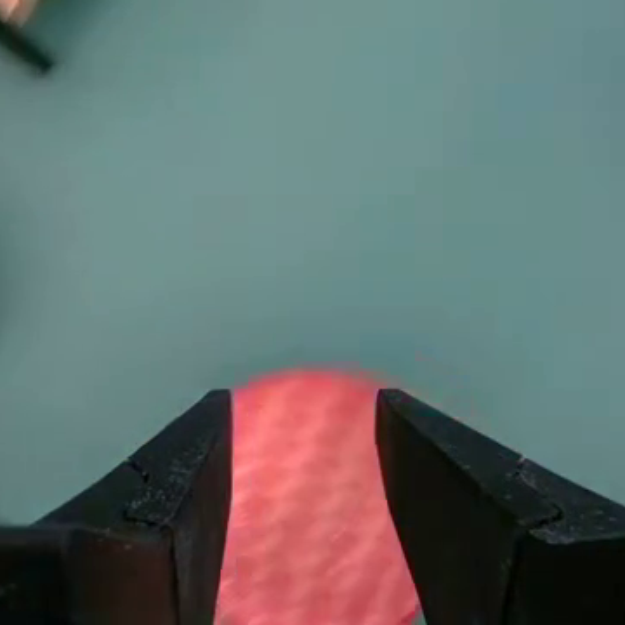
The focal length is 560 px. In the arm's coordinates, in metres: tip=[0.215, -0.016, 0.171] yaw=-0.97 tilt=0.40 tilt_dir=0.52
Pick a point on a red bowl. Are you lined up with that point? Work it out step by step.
Red bowl: pixel (304, 495)
Spot straight below the gripper: (269, 378)
Error right in the image ≈ 0.016 m
Error up in the image ≈ -0.052 m
Image right, in the arm's axes = (cos(yaw), sin(yaw)) = (cos(-0.97), sin(-0.97)) = (0.565, -0.825)
Image up, in the arm's axes = (-sin(yaw), cos(yaw)) = (0.825, 0.565)
Move = error right × image right + error up × image up = 0.016 × (0.565, -0.825) + (-0.052) × (0.825, 0.565) = (-0.034, -0.043) m
Target = tip + move = (0.215, -0.016) + (-0.034, -0.043) = (0.181, -0.059) m
Length of the move = √((-0.034)² + (-0.043)²) = 0.055 m
Lined up (within 0.02 m)? 0.055 ≥ 0.02, so no
